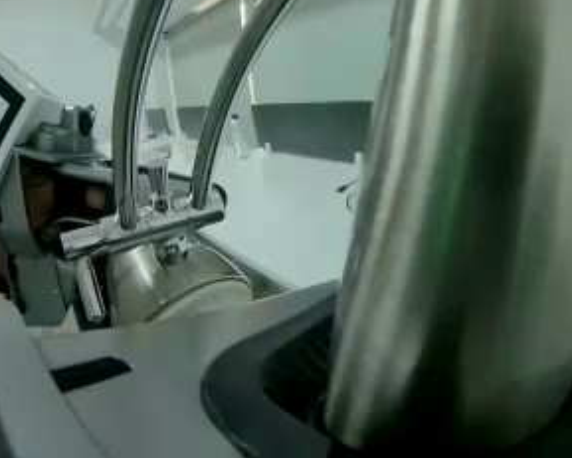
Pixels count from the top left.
Operator: distance the surface at (226, 163) and the surface at (236, 229)
Robot: ~2.3 feet
Operator: Does the surface at (226, 163) or the surface at (179, 98) sit farther from the camera?
Robot: the surface at (179, 98)
Operator: How long would a straight line from the surface at (171, 18) to the surface at (260, 125) be?
Robot: ~7.2 feet
